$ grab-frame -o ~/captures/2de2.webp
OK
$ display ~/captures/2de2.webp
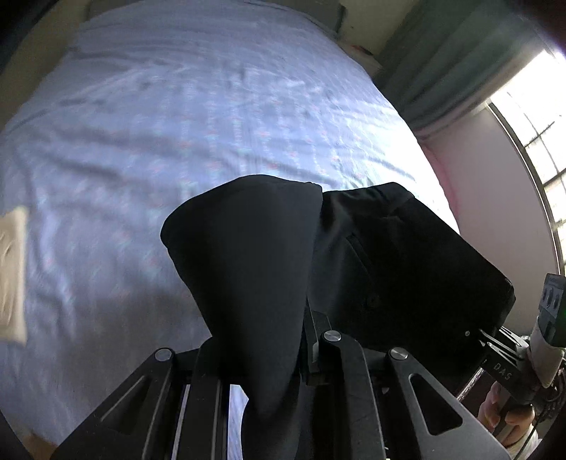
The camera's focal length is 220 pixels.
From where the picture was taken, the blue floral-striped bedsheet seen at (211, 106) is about 419 millimeters away.
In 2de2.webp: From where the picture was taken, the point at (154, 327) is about 250 millimeters away.
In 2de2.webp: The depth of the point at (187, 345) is 258 millimeters.
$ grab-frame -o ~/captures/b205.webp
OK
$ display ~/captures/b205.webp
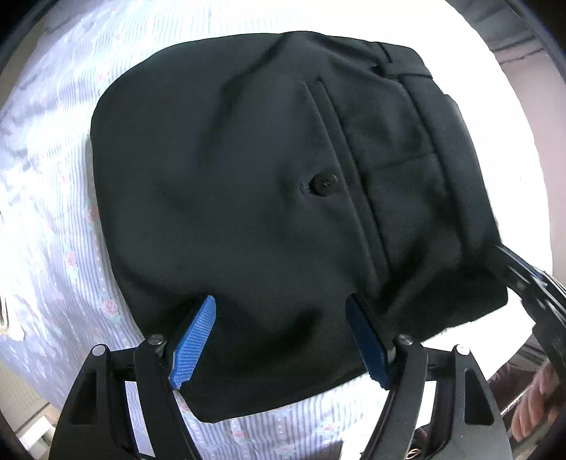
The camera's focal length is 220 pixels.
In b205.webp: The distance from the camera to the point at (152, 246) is 129 millimeters.
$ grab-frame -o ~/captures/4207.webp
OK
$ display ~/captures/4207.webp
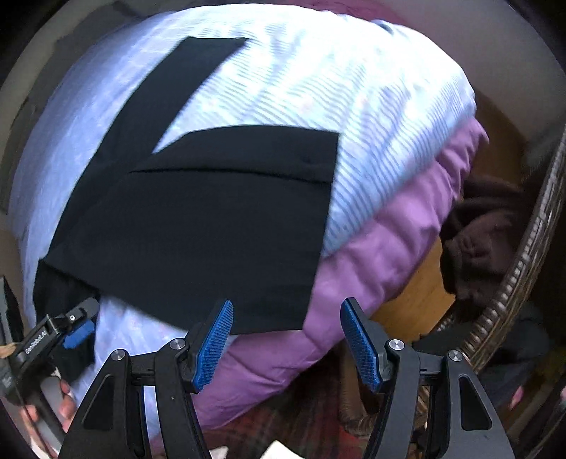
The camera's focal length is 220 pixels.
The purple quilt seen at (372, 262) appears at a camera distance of 233 millimeters.
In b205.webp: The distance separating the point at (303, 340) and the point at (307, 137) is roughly 145 millimeters.
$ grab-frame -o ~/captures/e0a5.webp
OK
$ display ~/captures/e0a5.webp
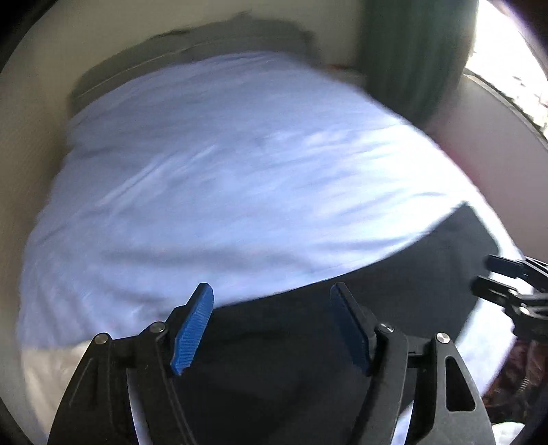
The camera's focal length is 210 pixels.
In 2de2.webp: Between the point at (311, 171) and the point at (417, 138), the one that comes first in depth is the point at (311, 171).
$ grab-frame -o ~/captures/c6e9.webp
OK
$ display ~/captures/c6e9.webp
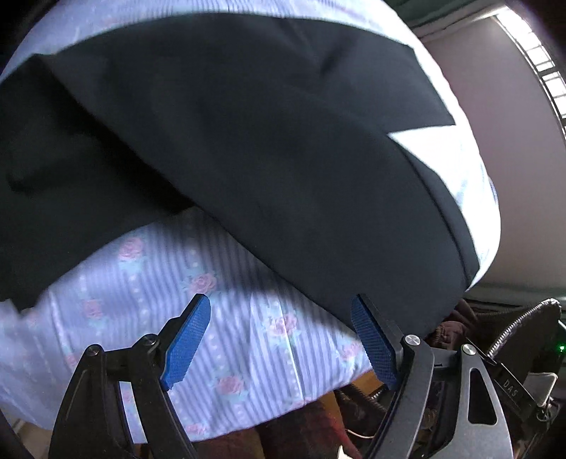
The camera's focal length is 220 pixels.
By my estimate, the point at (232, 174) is 129 millimeters from the camera.
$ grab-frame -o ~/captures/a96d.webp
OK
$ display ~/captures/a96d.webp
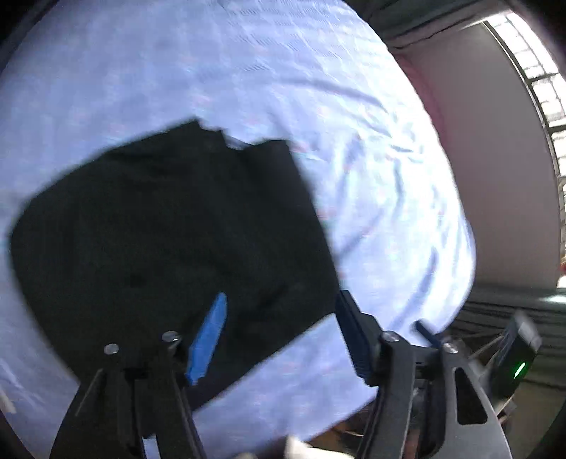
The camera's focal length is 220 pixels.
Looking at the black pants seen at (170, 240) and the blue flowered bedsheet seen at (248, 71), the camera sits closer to the black pants.
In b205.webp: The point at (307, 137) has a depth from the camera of 143 millimeters.
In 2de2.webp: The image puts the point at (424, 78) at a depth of 978 millimeters.
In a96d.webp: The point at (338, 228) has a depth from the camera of 264 millimeters.
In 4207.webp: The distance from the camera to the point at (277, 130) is 173 millimeters.
